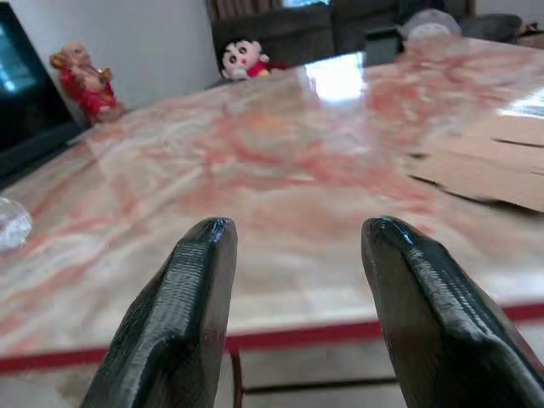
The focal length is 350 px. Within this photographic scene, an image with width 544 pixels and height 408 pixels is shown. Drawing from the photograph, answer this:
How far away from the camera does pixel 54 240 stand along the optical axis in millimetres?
337

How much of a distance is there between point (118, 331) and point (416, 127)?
0.38 meters

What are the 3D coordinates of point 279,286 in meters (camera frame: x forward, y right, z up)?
(0.209, 0.002, -0.049)

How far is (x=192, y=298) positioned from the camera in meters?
0.06

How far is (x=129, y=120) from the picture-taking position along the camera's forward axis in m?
0.84

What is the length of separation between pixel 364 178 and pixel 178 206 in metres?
0.18

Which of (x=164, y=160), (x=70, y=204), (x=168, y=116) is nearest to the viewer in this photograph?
(x=70, y=204)

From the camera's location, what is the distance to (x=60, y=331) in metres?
0.22

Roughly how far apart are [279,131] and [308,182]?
0.577ft

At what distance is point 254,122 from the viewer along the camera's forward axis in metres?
0.54

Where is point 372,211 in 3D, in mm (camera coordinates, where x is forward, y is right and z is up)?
(252, 71, -4)

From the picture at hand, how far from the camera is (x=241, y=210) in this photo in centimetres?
29.9

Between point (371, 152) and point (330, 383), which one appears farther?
point (330, 383)

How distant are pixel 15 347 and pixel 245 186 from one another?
0.21m

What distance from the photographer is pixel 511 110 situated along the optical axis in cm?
32.9

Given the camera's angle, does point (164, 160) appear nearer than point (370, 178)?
No

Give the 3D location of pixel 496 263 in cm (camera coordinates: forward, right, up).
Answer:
(18.7, 12.0, -3.1)

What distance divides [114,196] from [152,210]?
3.61 inches

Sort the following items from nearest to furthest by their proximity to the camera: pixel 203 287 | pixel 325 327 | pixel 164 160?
1. pixel 203 287
2. pixel 325 327
3. pixel 164 160

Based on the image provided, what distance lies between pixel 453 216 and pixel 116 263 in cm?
25.1

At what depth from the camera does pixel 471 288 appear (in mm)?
62

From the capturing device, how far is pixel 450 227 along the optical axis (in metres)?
0.22

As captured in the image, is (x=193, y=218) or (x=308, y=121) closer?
(x=193, y=218)
